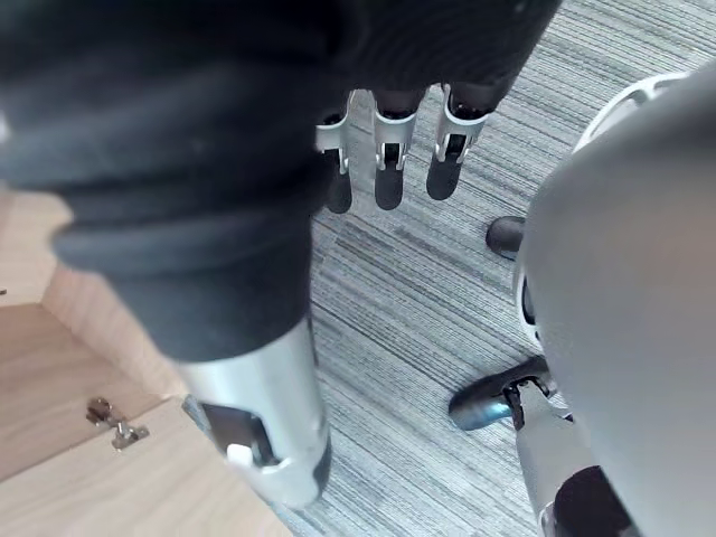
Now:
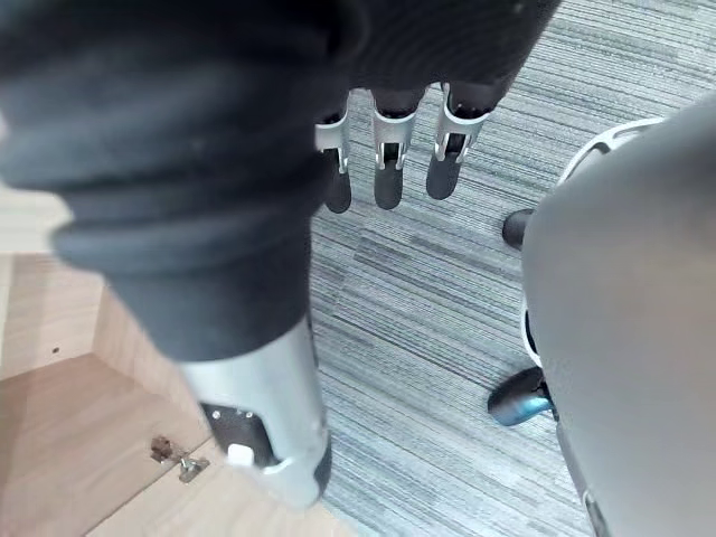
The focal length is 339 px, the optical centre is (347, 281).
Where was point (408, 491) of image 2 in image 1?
[356, 490]
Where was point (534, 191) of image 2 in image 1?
[520, 200]
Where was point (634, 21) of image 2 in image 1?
[634, 53]
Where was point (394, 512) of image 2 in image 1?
[338, 511]
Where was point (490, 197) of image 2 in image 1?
[478, 199]
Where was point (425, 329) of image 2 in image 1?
[397, 323]
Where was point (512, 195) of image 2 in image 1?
[500, 200]
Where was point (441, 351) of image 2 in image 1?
[409, 347]
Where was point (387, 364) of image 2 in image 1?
[354, 354]
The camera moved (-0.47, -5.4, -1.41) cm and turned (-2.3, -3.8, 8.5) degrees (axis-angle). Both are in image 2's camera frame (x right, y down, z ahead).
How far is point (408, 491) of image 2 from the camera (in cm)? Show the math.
Same point in image 1: (356, 490)
Lens distortion: small
Corrected for the turn = (356, 490) rotated by (2.3, 3.8, -8.5) degrees = (407, 468)
Shift in y = 468 - 491 = -23 px
Pixels from centre = 468 - 281 = 187 px
Depth = (focal length * move down - pixels from centre * move ahead) / shift = (339 * (-5.4) - 187 * (-1.41)) / (-23) = (-1830.6 - (-263.67)) / (-23) = -1566.93 / (-23) = 68.1 cm
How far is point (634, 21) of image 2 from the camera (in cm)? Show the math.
Same point in image 1: (634, 53)
Lens distortion: too large to triangulate
Estimated depth: about 47.3 cm
